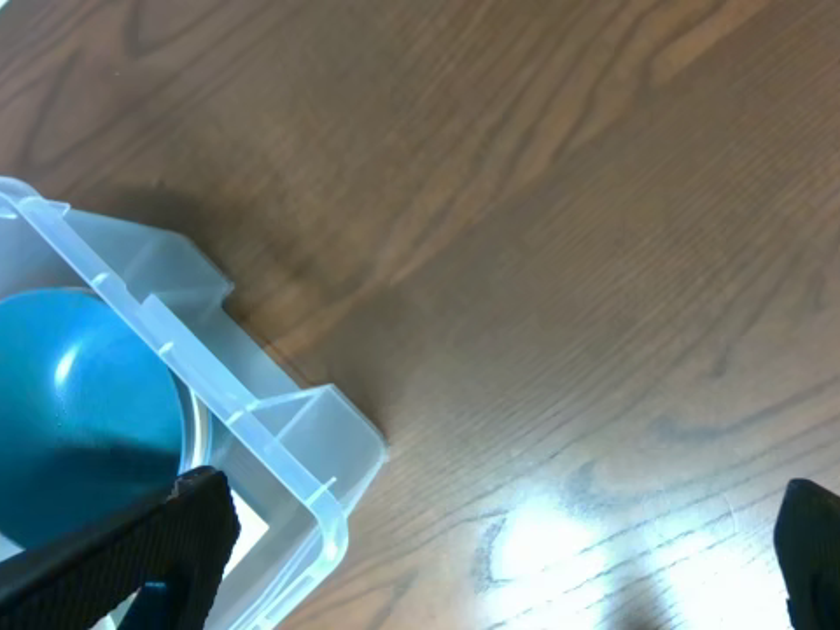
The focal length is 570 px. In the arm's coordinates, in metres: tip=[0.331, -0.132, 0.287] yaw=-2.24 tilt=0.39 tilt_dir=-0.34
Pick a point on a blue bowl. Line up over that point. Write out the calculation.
Blue bowl: pixel (60, 392)
Where the gripper would land: (558, 339)
Error right in the picture ≈ -0.355 m
Error up in the picture ≈ -0.041 m
Picture right, in the arm's axes = (cos(yaw), sin(yaw)) = (cos(-2.24), sin(-2.24)) = (-0.620, -0.784)
Picture up, in the arm's axes = (-sin(yaw), cos(yaw)) = (0.784, -0.620)
Move = error right × picture right + error up × picture up = -0.355 × (-0.620, -0.784) + (-0.041) × (0.784, -0.620) = (0.188, 0.304) m
Target = tip + move = (0.331, -0.132) + (0.188, 0.304) = (0.519, 0.172) m
Length of the move = √(0.188² + 0.304²) = 0.357 m
Lined up already (within 0.02 m)? 0.357 ≥ 0.02, so no
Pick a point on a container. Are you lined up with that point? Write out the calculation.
Container: pixel (298, 448)
Where the gripper would land: (558, 339)
Error right in the picture ≈ -0.143 m
Error up in the picture ≈ -0.054 m
Picture right, in the arm's axes = (cos(yaw), sin(yaw)) = (cos(-2.24), sin(-2.24)) = (-0.620, -0.784)
Picture up, in the arm's axes = (-sin(yaw), cos(yaw)) = (0.784, -0.620)
Move = error right × picture right + error up × picture up = -0.143 × (-0.620, -0.784) + (-0.054) × (0.784, -0.620) = (0.046, 0.146) m
Target = tip + move = (0.331, -0.132) + (0.046, 0.146) = (0.377, 0.014) m
Length of the move = √(0.046² + 0.146²) = 0.153 m
Lined up (within 0.02 m)? 0.153 ≥ 0.02, so no
